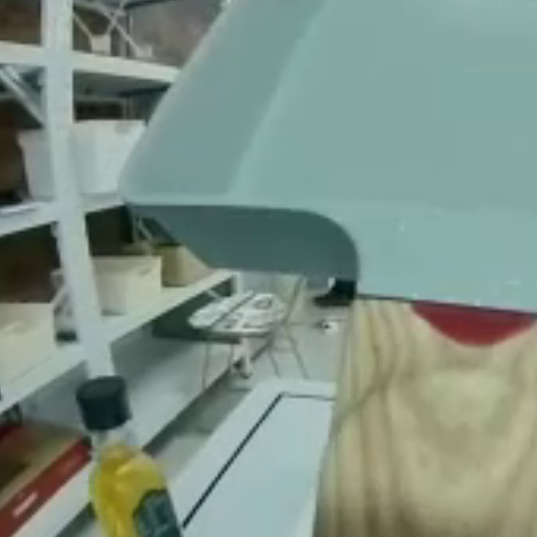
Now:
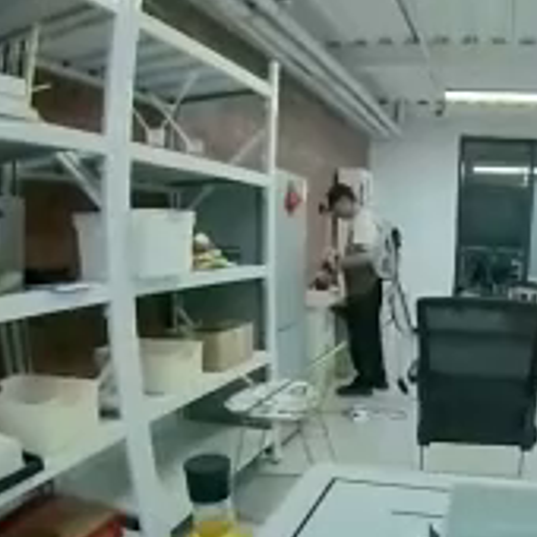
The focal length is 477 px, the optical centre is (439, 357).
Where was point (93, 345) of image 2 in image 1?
[48, 267]
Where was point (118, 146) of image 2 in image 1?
[58, 59]
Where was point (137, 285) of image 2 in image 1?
[86, 202]
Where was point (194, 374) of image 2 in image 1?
[153, 290]
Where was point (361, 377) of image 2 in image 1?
[338, 286]
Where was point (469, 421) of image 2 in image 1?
hidden
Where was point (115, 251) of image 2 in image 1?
[60, 168]
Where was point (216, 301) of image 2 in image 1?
[173, 215]
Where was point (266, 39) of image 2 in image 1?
out of view
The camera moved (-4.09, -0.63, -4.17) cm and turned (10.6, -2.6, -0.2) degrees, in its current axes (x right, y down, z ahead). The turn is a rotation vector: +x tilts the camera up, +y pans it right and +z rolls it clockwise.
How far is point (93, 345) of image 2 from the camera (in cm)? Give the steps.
Same point in image 1: (48, 267)
Lens distortion: too large to triangulate
Depth by eye ≈ 190.4 cm
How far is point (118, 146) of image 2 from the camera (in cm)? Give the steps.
Same point in image 1: (58, 59)
Lens distortion: too large to triangulate
Depth by eye ≈ 118.9 cm
